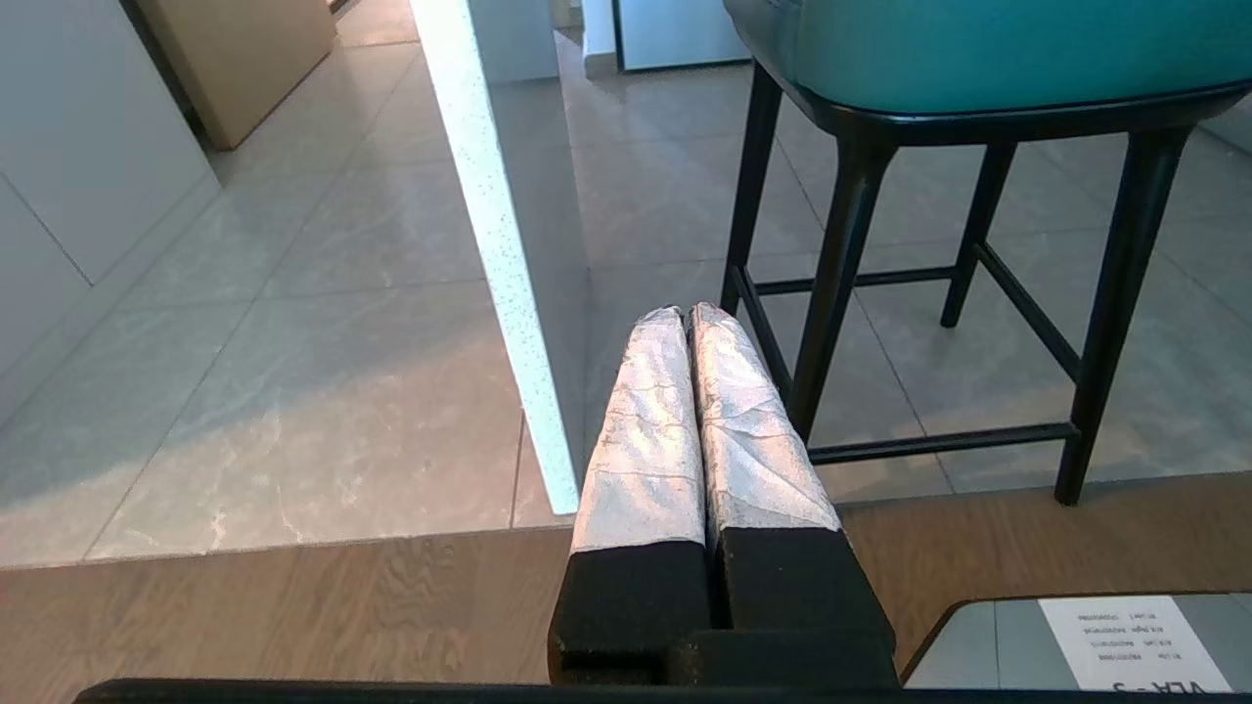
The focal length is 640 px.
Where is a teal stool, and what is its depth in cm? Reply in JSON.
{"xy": [998, 74], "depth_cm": 45.0}
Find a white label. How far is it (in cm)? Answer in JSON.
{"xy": [1128, 641], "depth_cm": 49.0}
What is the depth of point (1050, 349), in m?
0.809
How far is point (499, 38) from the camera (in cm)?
55.9
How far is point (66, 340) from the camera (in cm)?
125.3
